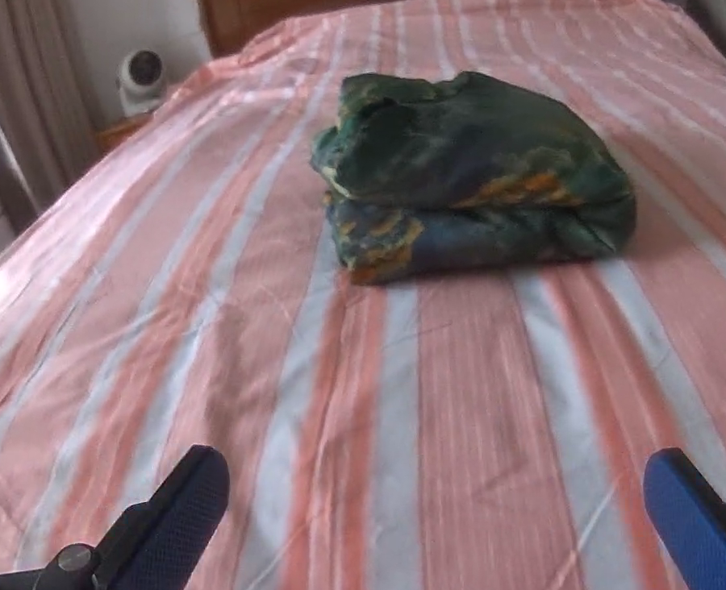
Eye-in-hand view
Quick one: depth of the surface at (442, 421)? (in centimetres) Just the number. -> 34.0
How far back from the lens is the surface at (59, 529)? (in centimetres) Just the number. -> 30.8
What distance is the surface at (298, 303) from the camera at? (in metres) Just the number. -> 0.488
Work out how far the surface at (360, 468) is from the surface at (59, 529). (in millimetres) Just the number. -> 250
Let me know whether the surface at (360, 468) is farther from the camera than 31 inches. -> no
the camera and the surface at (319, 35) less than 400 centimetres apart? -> yes
